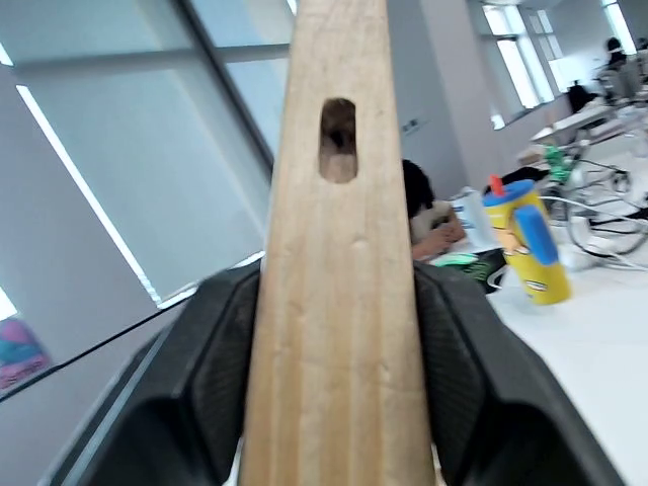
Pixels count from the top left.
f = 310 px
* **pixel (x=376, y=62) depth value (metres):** 0.10
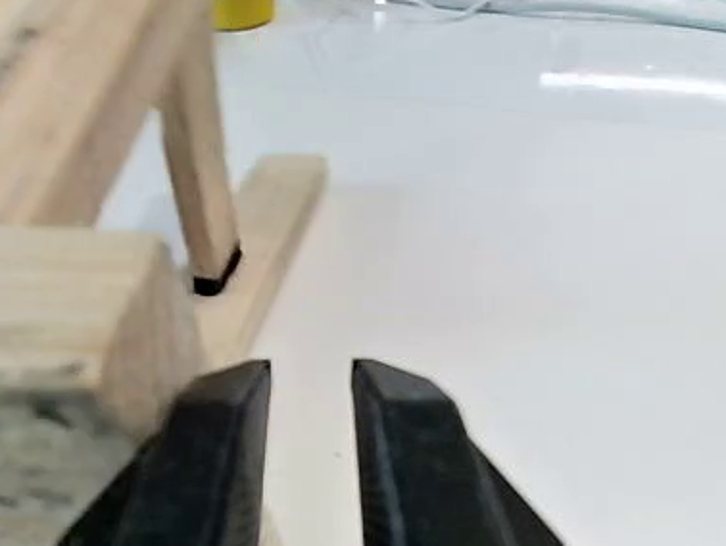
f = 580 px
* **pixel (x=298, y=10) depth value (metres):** 0.57
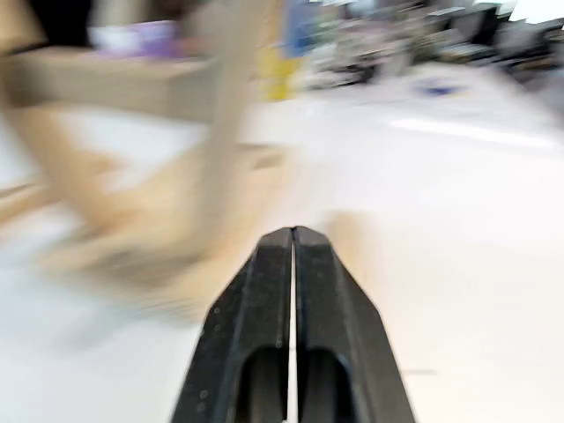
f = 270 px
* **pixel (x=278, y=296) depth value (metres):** 0.06
